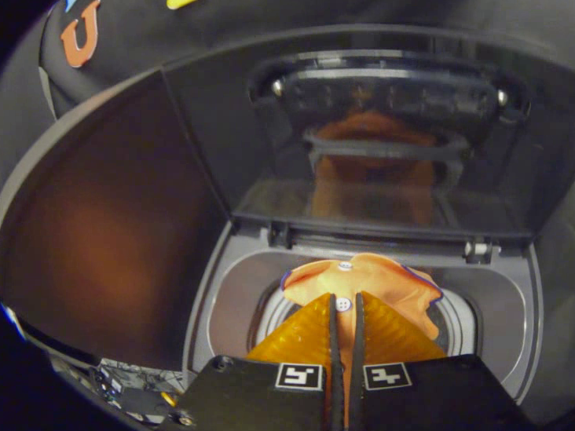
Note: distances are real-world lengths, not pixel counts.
The distance separating the spot at <148, 212> and the spot at <155, 300> is roughly 4.9in.
The vector from the spot at <157, 297> to the spot at <166, 181> has a length of 6.5in.
distance from the spot at <141, 210> to the spot at <165, 290> is roughly 4.9in
The camera depth at the spot at <155, 300> is 11.2in.
Seen from the camera, the spot at <141, 210> lies at a depth of 10.3in.
Along the camera's viewing axis, the spot at <186, 293> is 13.4in out.
Looking through the camera, the spot at <157, 297> is about 11.3in away.
The z-distance from the camera to the spot at <148, 212> is 10.8in.
